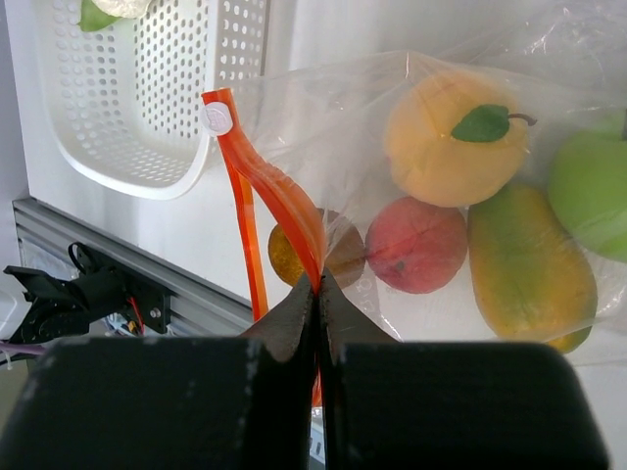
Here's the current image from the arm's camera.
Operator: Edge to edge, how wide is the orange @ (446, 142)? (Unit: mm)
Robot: 92
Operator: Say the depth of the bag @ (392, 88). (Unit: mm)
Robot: 300
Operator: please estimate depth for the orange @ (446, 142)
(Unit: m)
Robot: 0.241
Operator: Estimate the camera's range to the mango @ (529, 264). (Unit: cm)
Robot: 22.8
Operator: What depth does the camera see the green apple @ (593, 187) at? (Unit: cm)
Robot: 22.2
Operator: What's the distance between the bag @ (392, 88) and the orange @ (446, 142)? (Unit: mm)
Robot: 83
